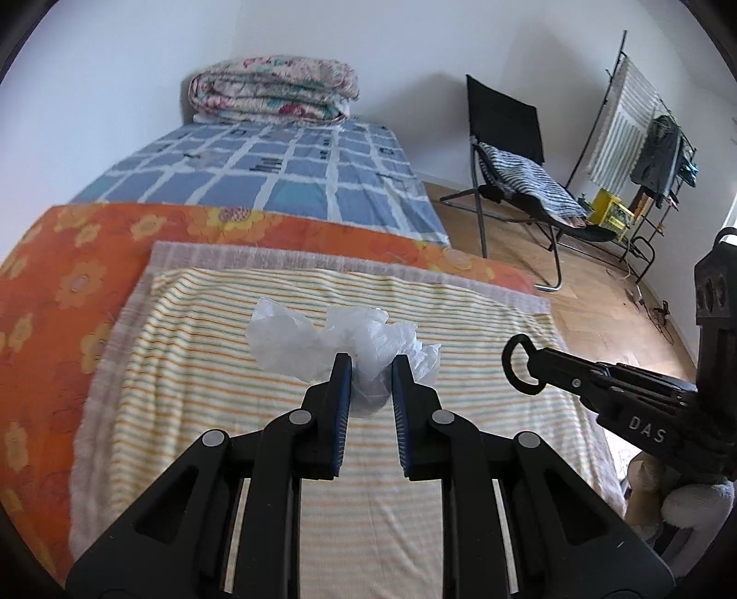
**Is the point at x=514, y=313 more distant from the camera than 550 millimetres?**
No.

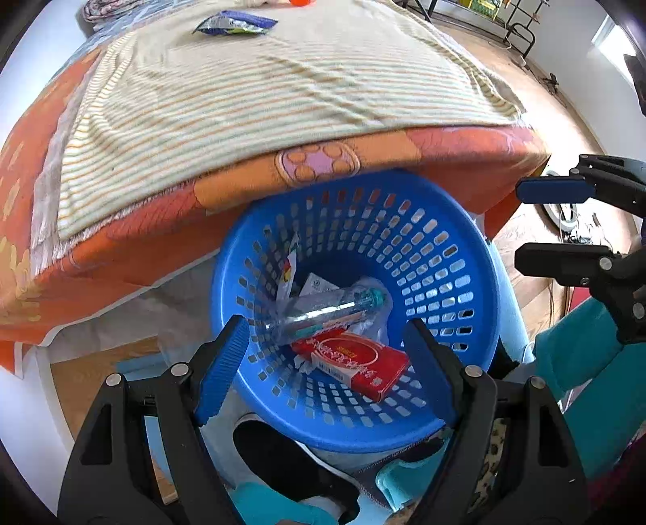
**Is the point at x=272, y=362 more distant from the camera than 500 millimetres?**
No.

